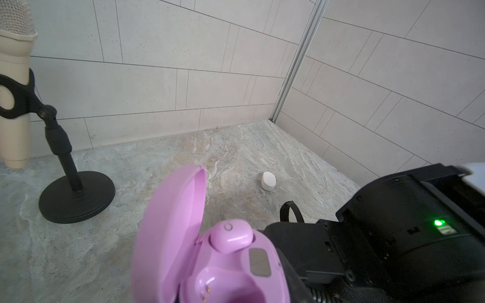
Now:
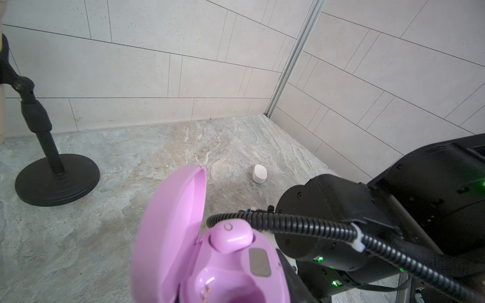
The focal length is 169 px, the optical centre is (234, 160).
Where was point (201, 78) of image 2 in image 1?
[207, 89]
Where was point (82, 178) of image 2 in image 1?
[99, 194]
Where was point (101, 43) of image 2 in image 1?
[113, 64]
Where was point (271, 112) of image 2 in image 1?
[277, 117]
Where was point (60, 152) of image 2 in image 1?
[78, 170]
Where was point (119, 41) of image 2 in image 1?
[129, 62]
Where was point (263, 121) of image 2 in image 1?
[269, 127]
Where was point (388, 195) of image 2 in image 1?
moved
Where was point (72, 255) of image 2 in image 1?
[93, 270]
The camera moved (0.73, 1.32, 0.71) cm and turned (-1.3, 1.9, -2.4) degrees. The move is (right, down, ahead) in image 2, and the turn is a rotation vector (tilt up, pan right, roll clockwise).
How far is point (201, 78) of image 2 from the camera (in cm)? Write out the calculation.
In image 1: (207, 89)
Lens distortion: small
Without the rotation = (207, 89) rotated by (1.3, -1.9, 2.4) degrees = (204, 83)
Disparity in y = 83 - 78 = 5 px, too small to triangulate
Depth by eye: about 57.9 cm
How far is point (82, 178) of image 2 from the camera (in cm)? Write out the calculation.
In image 1: (99, 194)
Lens distortion: small
Without the rotation = (99, 194) rotated by (1.3, -1.9, 2.4) degrees = (89, 185)
Disparity in x = 89 - 82 = 7 px, too small to triangulate
Depth by eye: about 33.2 cm
